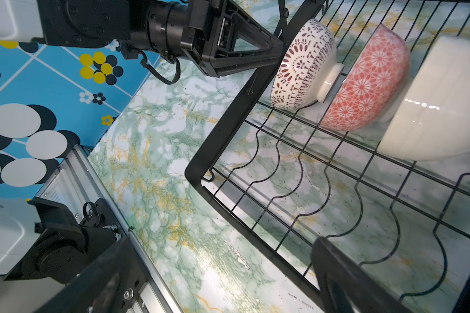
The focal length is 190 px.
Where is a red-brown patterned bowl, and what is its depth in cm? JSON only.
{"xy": [379, 71], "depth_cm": 17.6}
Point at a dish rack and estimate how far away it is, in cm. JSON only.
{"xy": [299, 182], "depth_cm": 25.7}
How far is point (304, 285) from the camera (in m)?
0.187
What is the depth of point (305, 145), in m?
0.280
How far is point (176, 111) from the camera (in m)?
0.418
